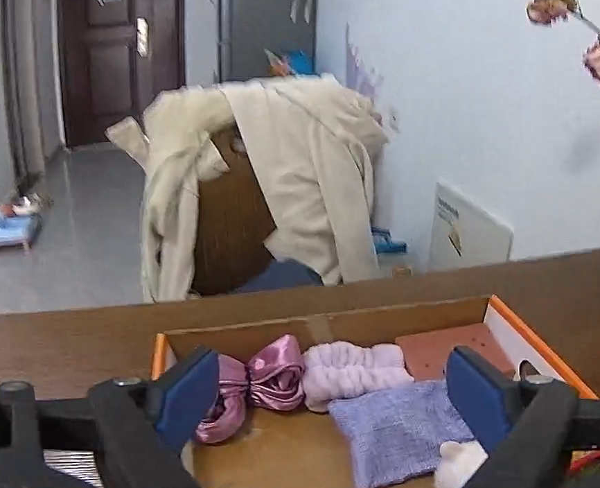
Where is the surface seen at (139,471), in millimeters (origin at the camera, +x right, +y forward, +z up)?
(-25, 70, -34)

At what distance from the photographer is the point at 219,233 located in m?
1.103

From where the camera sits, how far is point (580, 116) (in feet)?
2.994

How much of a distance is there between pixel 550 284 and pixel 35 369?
0.650 meters

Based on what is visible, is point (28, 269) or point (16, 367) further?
point (28, 269)

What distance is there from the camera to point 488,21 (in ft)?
3.878

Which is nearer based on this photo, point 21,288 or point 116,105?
point 21,288

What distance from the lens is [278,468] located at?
0.383 m

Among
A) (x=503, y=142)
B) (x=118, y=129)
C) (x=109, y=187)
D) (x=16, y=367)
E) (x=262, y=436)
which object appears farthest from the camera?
(x=109, y=187)

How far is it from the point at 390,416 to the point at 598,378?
0.253 m

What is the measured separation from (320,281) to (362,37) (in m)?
1.415

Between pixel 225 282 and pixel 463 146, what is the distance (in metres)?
0.773

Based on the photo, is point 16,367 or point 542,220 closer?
point 16,367

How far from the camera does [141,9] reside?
4021 mm

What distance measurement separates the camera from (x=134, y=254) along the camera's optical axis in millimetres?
2442

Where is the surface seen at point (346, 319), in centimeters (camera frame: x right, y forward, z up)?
(4.2, 47.2, -6.9)

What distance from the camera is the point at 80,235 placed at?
8.661ft

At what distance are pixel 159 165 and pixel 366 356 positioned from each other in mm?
729

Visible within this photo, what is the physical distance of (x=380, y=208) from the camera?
6.808ft

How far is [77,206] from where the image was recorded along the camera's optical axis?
3.028 meters

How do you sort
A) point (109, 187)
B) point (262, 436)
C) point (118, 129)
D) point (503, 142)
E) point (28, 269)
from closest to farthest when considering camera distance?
point (262, 436)
point (118, 129)
point (503, 142)
point (28, 269)
point (109, 187)

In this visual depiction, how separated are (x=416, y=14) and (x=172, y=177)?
1057 millimetres

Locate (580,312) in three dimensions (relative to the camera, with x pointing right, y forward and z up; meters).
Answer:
(0.354, 0.584, -0.089)
